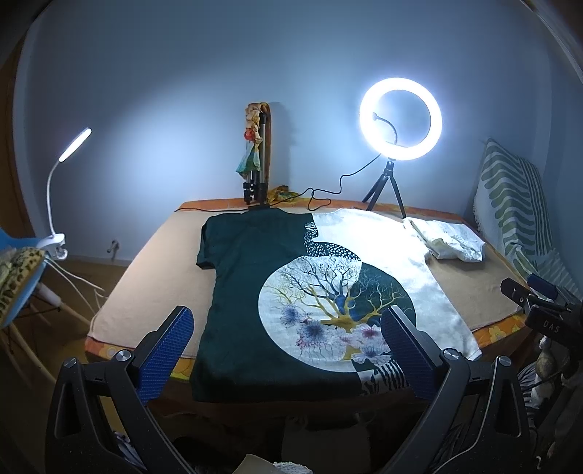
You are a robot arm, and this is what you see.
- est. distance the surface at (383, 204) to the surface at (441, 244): 34 cm.
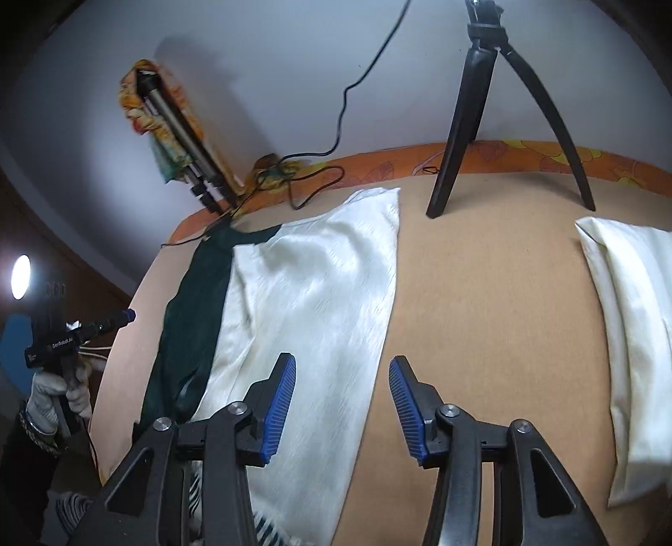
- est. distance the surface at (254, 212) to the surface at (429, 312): 29 cm.
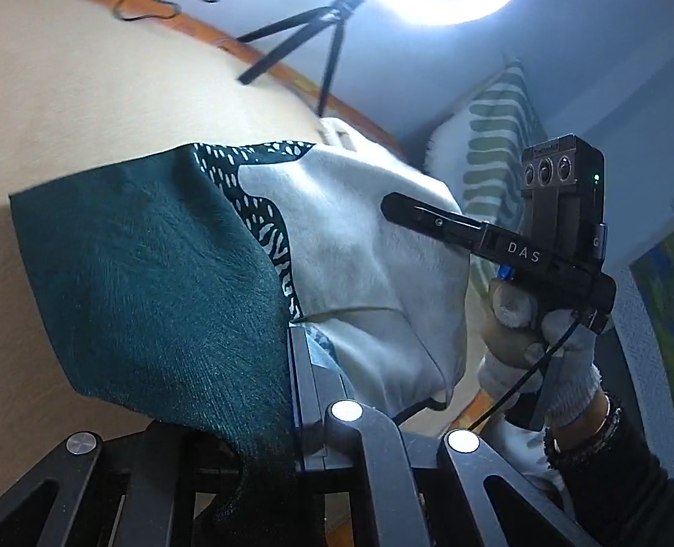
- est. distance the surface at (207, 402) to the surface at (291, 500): 3 cm.
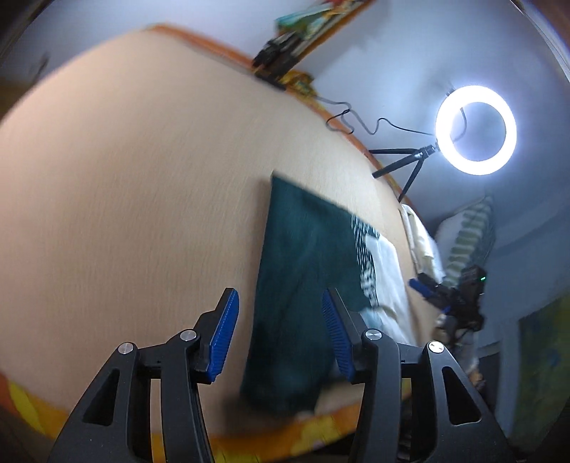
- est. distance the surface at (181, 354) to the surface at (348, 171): 40 cm.
